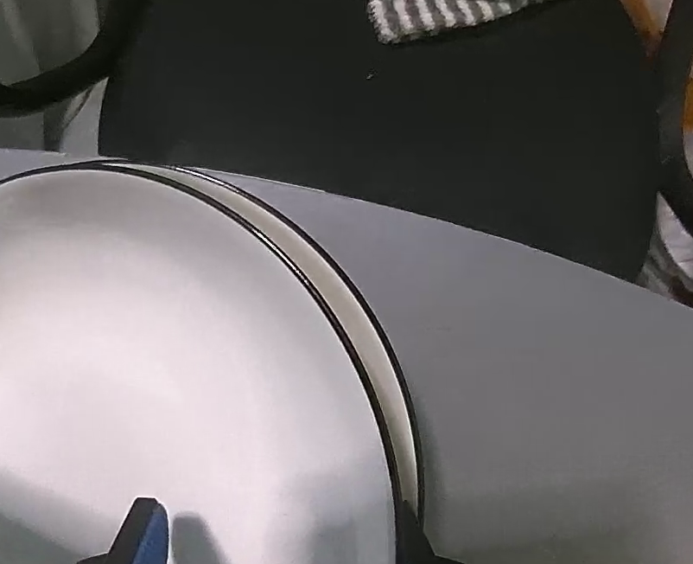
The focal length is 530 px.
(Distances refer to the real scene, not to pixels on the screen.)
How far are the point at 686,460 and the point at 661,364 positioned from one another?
0.034 m

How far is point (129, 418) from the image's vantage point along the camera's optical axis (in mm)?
131

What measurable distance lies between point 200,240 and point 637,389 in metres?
0.134

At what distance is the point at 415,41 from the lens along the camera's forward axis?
410 millimetres

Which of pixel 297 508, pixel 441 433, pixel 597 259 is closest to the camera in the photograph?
pixel 297 508

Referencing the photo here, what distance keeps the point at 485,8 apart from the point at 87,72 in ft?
1.102

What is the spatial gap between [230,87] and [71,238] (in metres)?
0.320

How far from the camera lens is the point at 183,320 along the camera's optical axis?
0.417ft

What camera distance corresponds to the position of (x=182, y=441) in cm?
13.0

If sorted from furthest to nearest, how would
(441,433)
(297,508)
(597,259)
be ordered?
(597,259) → (441,433) → (297,508)

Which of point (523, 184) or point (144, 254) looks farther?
point (523, 184)

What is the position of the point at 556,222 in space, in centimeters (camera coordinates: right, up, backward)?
(16.2, 5.0, -38.9)

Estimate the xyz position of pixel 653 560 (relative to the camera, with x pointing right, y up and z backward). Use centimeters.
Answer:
(10.7, -8.4, -13.8)

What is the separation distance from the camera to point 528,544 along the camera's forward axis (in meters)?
0.140

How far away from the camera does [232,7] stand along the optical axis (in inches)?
16.39

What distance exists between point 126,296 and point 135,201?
0.087ft

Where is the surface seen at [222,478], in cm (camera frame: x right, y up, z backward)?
(-3.1, -5.0, -12.7)

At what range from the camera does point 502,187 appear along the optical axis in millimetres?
395

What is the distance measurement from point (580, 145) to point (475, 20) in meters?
0.131

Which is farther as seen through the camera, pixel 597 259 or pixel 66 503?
pixel 597 259

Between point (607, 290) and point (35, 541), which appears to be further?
point (607, 290)

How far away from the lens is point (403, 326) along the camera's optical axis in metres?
0.150

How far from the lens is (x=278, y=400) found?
4.79 inches
